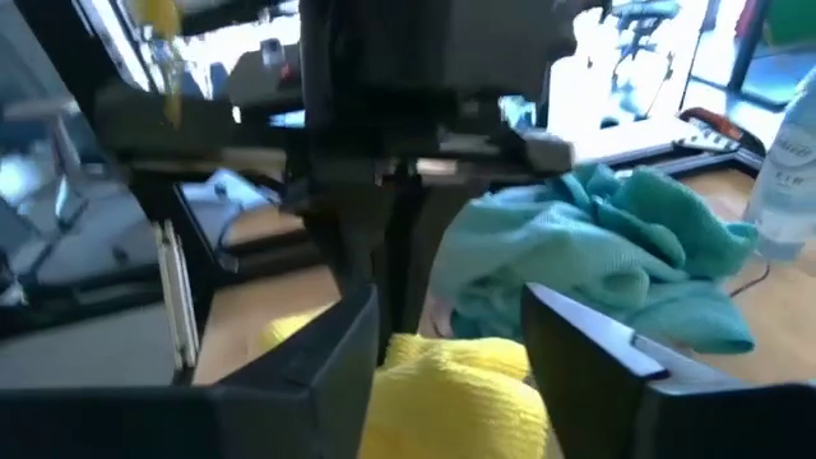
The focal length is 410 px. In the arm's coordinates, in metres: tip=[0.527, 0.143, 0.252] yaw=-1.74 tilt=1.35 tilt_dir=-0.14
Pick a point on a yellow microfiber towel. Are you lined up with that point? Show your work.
Yellow microfiber towel: pixel (454, 406)
Going straight down, the gripper lands at: (468, 401)
Error right in the image: about -0.004 m
Error up in the image: about 0.000 m
Image right, in the arm's axes = (cos(yaw), sin(yaw)) = (cos(-1.74), sin(-1.74)) = (-0.168, -0.986)
Image up, in the arm's axes = (-sin(yaw), cos(yaw)) = (0.986, -0.168)
Move = error right * image right + error up * image up = -0.004 * (-0.168, -0.986) + 0.000 * (0.986, -0.168) = (0.001, 0.004) m
Goal = tip + move = (0.527, 0.143) + (0.001, 0.004) = (0.528, 0.147) m
Length of the move = sqrt(0.001^2 + 0.004^2) = 0.004 m
Lined up (within 0.02 m)? 0.004 < 0.02, so yes
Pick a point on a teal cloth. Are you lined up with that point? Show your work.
Teal cloth: pixel (621, 241)
Going straight down, the gripper lands at: (468, 401)
Error right in the image: about 0.119 m
Error up in the image: about 0.154 m
Image right, in the arm's axes = (cos(yaw), sin(yaw)) = (cos(-1.74), sin(-1.74)) = (-0.168, -0.986)
Image up, in the arm's axes = (-sin(yaw), cos(yaw)) = (0.986, -0.168)
Move = error right * image right + error up * image up = 0.119 * (-0.168, -0.986) + 0.154 * (0.986, -0.168) = (0.132, -0.143) m
Goal = tip + move = (0.527, 0.143) + (0.132, -0.143) = (0.659, 0.000) m
Length of the move = sqrt(0.132^2 + (-0.143)^2) = 0.195 m
Lined up (within 0.02 m)? 0.195 >= 0.02, so no
